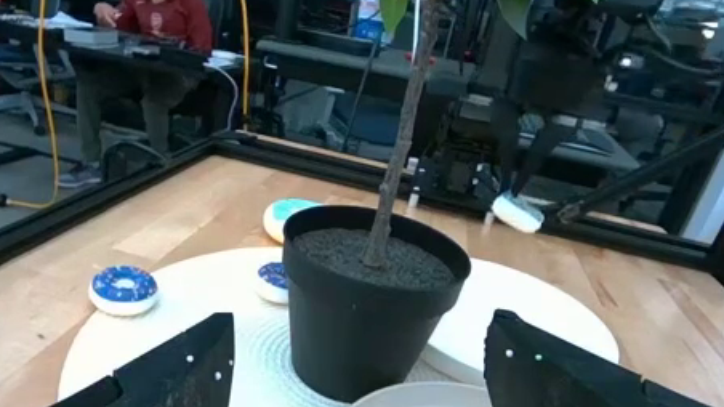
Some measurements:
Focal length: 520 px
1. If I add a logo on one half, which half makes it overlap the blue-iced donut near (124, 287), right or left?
left
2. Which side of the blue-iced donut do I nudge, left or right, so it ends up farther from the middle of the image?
right
